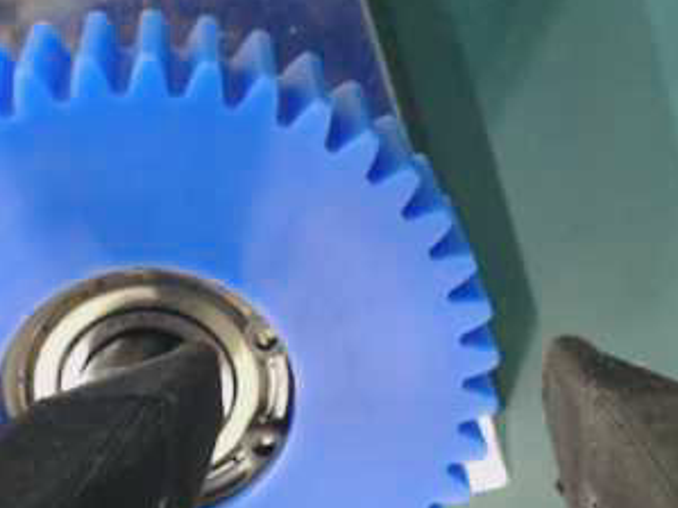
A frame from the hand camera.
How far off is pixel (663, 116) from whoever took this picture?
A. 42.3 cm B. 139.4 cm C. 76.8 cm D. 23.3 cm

D.

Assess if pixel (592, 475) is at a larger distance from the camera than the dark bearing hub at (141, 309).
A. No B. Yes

A.

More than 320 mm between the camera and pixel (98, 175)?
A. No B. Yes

A.

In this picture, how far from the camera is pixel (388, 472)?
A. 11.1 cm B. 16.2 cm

B.

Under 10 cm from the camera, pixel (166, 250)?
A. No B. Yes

A.

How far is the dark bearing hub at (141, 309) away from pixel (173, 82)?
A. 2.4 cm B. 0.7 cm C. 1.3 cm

A.

